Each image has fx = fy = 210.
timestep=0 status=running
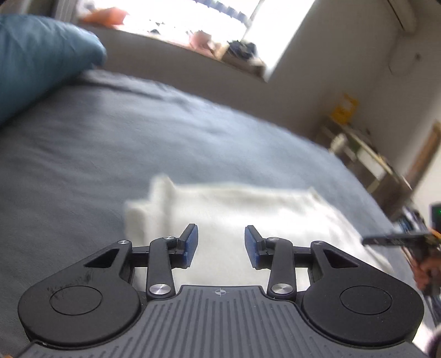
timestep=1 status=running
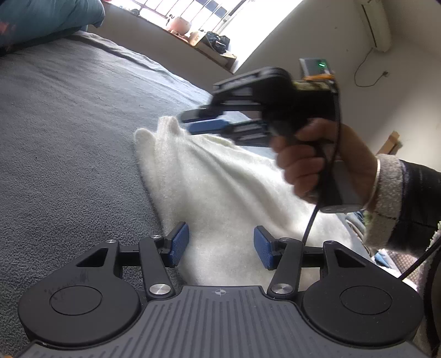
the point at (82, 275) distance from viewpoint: 6 centimeters
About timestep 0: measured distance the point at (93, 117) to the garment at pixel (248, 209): 34 centimeters
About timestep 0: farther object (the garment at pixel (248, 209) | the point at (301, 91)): the point at (301, 91)
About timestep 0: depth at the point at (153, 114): 45 centimeters
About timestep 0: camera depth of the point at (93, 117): 34 centimeters
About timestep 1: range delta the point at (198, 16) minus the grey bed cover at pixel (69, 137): 133 centimeters
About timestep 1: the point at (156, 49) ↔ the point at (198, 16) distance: 87 centimeters
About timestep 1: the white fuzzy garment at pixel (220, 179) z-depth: 21 centimeters
